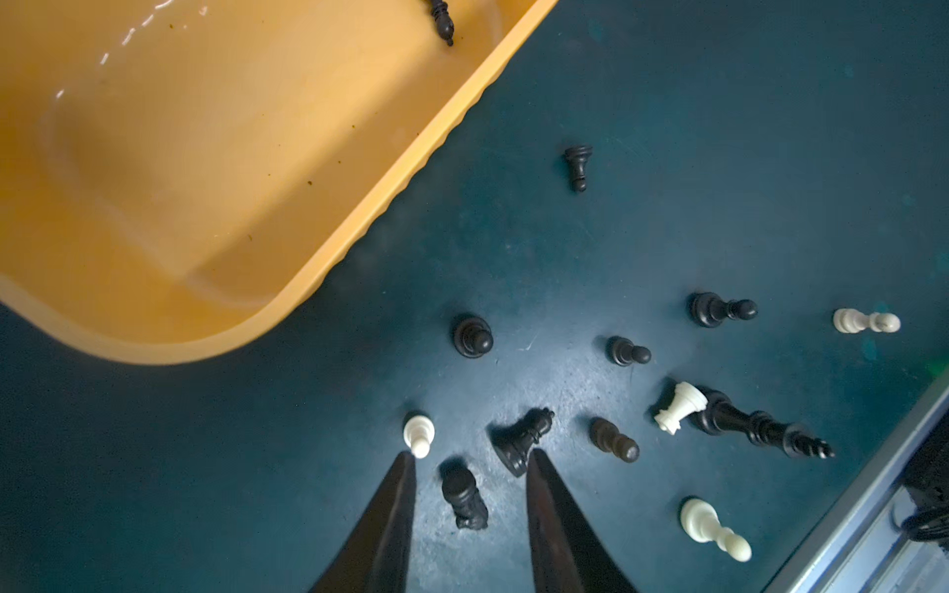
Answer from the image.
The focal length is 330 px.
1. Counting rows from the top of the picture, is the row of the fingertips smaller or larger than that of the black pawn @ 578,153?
larger
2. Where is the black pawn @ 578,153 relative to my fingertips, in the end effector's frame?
6.1 cm to the right, 6.7 cm up, 13.9 cm forward
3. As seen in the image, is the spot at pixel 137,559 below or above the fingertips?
below
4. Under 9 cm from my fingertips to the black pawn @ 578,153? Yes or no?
no
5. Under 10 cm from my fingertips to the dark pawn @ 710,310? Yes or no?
no
